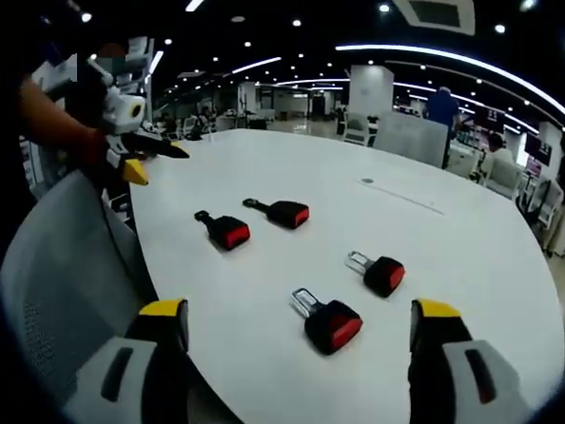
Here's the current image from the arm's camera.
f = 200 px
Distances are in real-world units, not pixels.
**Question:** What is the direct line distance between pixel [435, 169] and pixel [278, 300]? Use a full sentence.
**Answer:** The estimated distance from pixel [278, 300] to pixel [435, 169] is 1043 mm.

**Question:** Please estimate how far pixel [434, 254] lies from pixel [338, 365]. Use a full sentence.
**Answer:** Pixel [434, 254] and pixel [338, 365] are 271 mm apart.

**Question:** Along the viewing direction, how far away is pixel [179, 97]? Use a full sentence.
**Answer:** The distance from the camera to pixel [179, 97] is 5268 mm.

